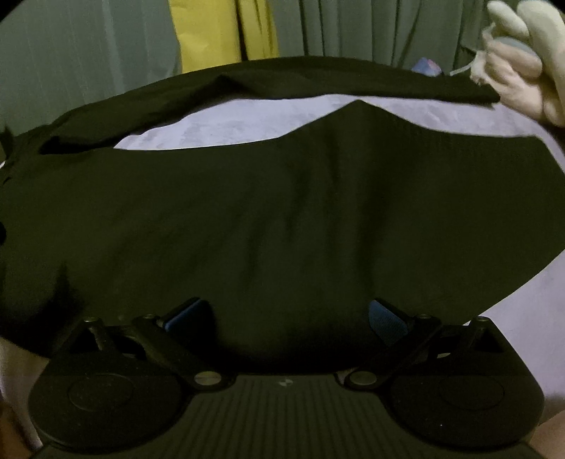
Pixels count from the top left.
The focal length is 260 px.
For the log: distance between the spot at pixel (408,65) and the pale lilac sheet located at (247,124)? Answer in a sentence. The straight-line distance between the spot at pixel (408,65) and the pale lilac sheet located at (247,124) is 106.9 centimetres.
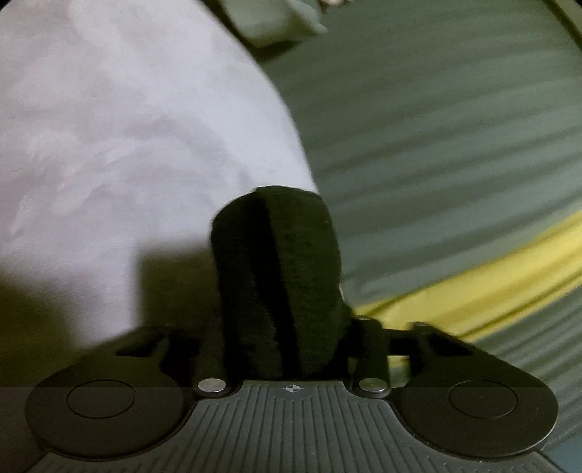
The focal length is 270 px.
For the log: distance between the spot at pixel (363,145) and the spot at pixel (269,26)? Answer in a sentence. The straight-line distance between the spot at pixel (363,145) and the spot at pixel (269,26) is 66.7 centimetres.
